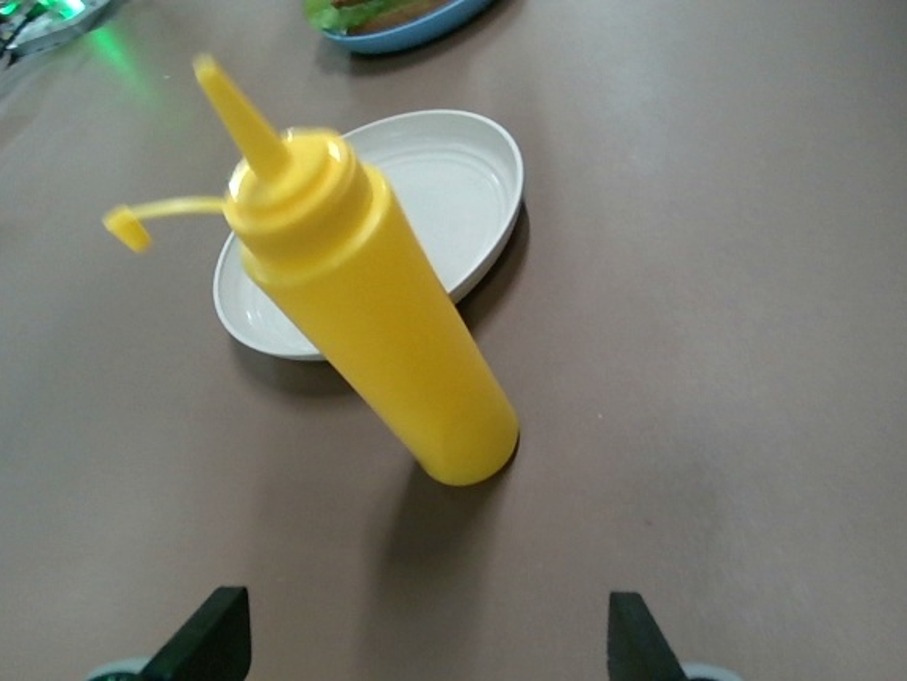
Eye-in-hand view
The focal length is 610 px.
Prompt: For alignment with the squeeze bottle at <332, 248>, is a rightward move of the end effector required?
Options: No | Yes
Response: No

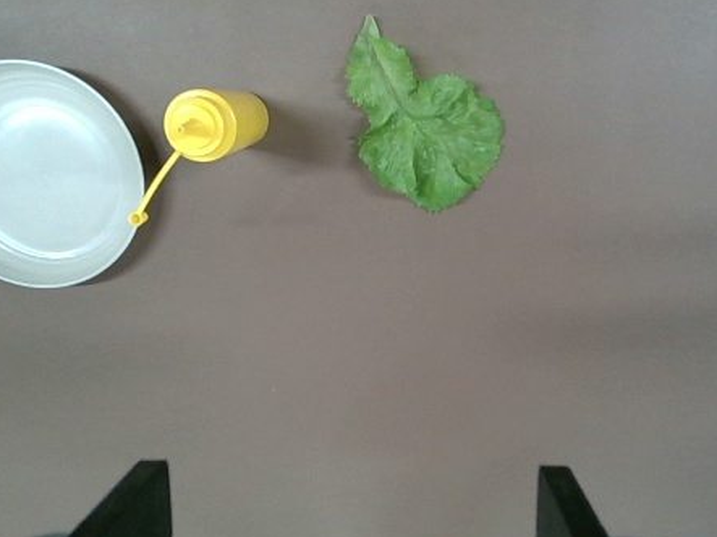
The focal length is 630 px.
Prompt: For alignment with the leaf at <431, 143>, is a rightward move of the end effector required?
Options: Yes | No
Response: Yes

